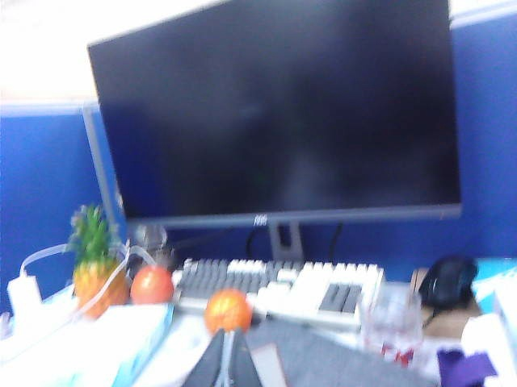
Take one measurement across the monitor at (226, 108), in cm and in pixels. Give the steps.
Physical span ≈ 60.9 cm
Edges: (102, 115), (454, 97)
Span in the image = sqrt((454 - 102)^2 + (115 - 97)^2) = 352 px
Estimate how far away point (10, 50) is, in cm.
145.4
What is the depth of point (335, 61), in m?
0.53
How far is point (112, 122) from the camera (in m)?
0.71
